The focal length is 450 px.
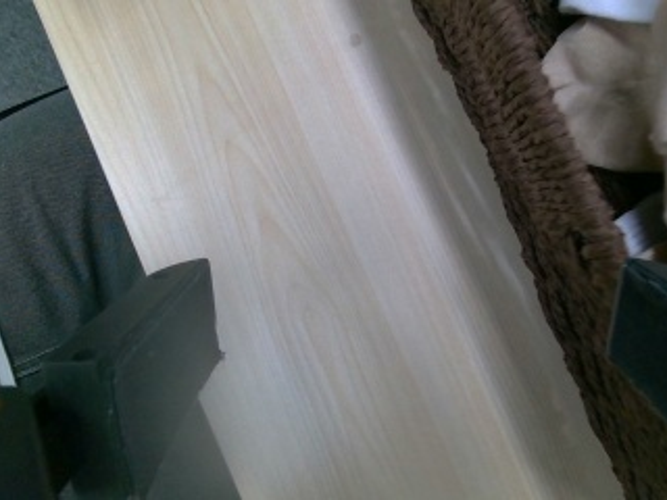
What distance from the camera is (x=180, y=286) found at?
0.09 m

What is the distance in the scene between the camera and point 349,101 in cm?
22.5

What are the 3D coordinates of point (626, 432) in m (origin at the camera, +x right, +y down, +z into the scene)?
(0.111, 0.069, 0.162)

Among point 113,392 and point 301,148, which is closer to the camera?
point 113,392

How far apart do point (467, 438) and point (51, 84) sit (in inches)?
46.34

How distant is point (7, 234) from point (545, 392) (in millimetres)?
371

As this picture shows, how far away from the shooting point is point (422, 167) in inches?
8.57

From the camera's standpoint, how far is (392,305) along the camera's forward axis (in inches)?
8.75

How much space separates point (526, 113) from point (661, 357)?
6.4cm

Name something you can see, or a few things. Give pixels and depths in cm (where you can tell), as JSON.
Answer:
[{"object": "basket wall", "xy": [542, 209]}, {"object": "trousered leg", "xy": [32, 228], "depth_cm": 34.6}]

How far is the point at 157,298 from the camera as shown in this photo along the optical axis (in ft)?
0.26

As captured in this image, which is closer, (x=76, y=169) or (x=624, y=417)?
(x=624, y=417)

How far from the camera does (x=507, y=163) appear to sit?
0.514 ft

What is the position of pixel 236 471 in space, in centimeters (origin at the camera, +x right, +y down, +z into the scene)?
(-5.0, 11.6, 24.1)

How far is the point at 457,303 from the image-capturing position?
215 mm

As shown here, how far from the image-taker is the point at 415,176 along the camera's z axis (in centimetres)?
21.8

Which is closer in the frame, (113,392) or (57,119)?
(113,392)

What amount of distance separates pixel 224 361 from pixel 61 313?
7.34 inches
